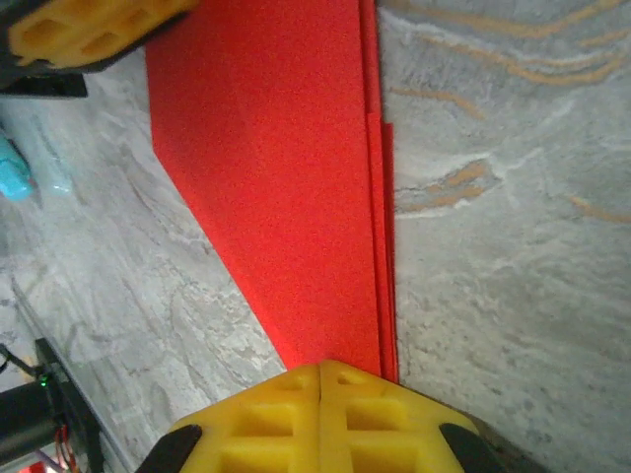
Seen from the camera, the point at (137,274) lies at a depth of 183 mm.
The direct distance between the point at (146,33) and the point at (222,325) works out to 93 mm.
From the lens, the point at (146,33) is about 110 mm away.
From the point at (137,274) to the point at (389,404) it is 150 mm.
